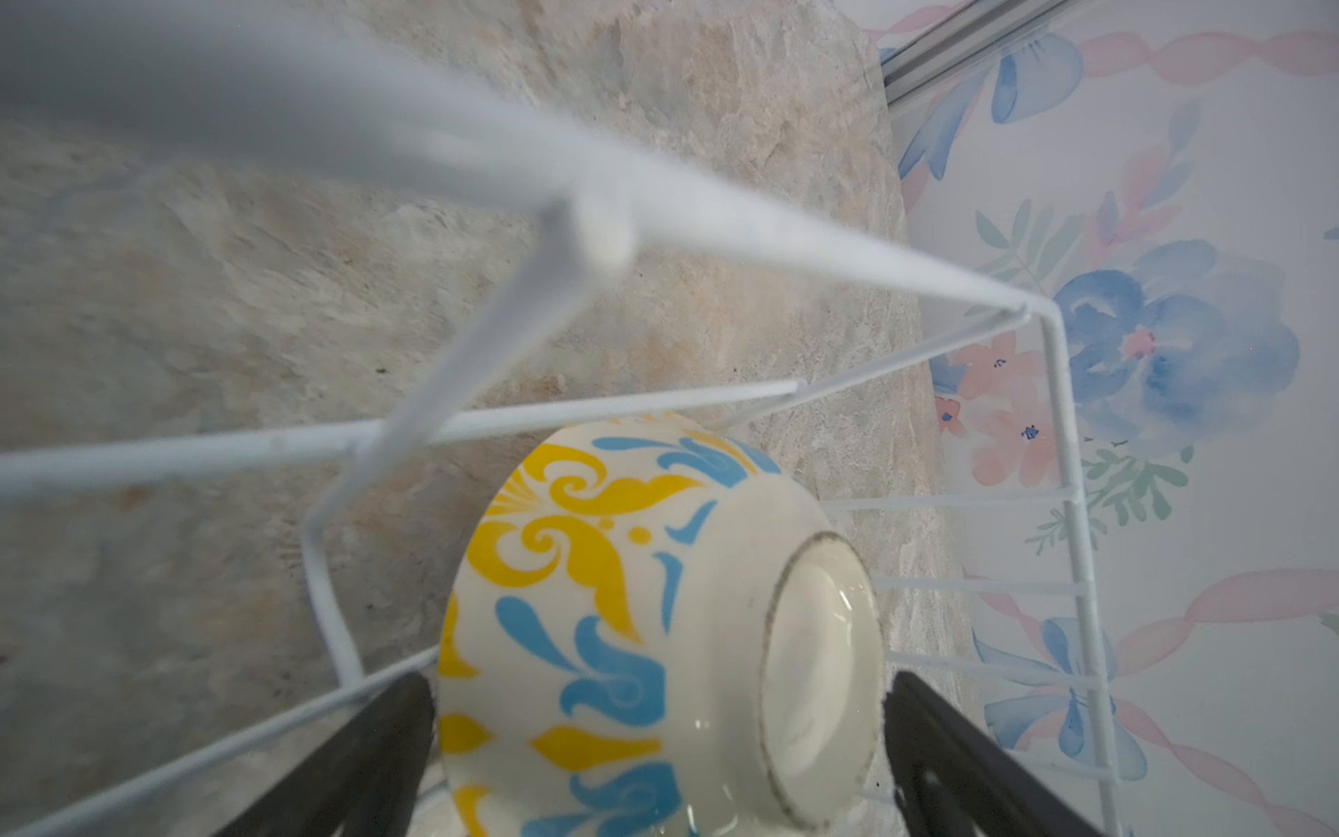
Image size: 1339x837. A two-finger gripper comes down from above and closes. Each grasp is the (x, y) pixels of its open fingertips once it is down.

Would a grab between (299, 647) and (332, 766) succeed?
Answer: Yes

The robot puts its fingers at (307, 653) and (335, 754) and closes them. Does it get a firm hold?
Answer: Yes

